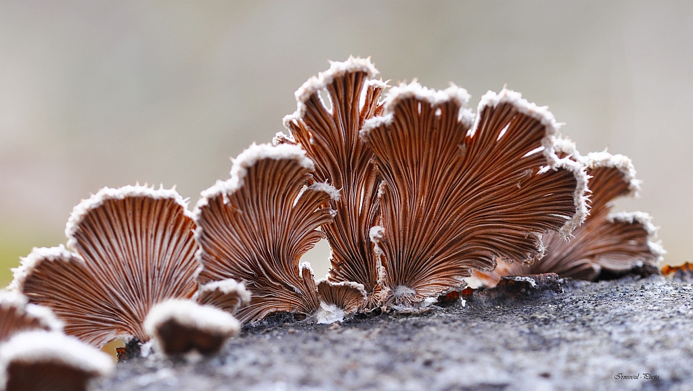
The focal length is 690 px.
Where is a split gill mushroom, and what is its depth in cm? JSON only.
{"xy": [343, 163], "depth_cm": 6.2}
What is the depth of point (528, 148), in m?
0.058
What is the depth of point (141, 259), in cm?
5.8
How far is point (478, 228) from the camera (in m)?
0.064
